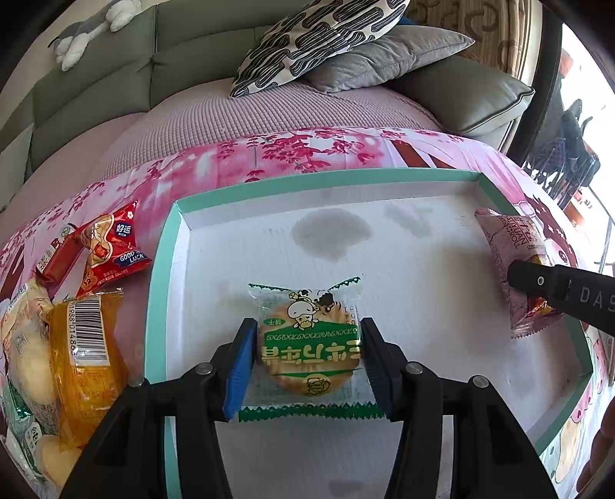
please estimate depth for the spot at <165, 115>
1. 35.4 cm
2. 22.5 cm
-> 1
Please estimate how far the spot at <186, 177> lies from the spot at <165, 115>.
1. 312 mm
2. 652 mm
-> 1
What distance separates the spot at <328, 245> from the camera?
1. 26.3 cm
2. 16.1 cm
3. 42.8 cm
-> 2
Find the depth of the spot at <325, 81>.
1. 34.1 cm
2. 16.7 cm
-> 1
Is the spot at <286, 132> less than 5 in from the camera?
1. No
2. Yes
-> 1
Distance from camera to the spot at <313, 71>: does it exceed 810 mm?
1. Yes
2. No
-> 2
